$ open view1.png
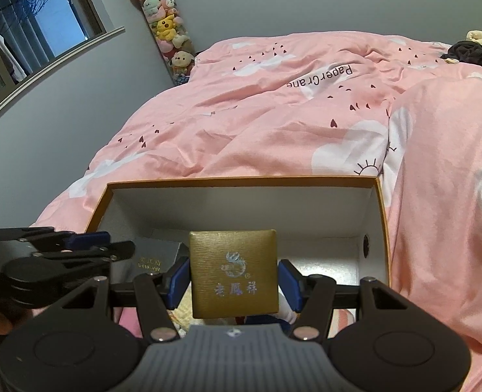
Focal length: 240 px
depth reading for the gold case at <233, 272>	13.6 cm
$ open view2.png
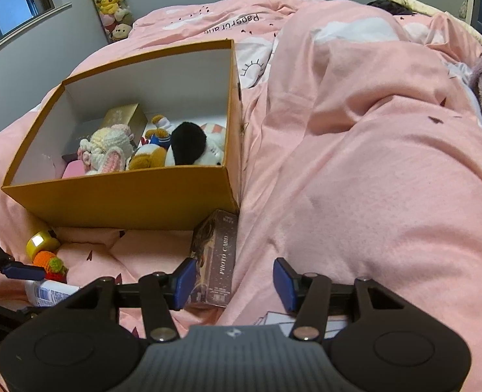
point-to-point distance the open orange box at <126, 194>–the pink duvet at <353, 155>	19.4 cm
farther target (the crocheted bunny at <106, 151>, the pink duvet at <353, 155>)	The crocheted bunny
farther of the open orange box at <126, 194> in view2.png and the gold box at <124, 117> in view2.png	The gold box
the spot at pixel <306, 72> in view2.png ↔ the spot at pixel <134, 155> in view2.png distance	22.4 cm
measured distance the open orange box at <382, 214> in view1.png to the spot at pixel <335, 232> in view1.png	10.0 cm
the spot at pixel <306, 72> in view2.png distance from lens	26.0 cm
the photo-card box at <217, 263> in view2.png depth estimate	20.1 cm
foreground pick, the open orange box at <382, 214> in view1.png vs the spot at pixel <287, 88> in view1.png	The open orange box at <382, 214> in view1.png
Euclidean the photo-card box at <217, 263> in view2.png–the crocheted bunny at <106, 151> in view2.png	18.5 cm
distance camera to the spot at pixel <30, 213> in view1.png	86.2 cm
